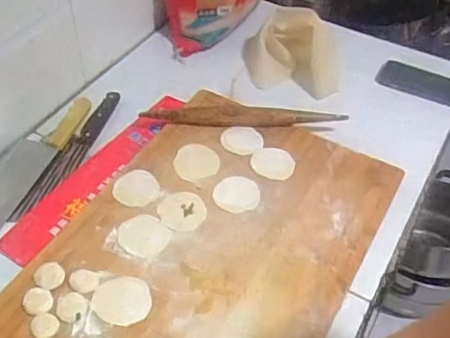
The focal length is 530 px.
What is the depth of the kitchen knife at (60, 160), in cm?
88.1
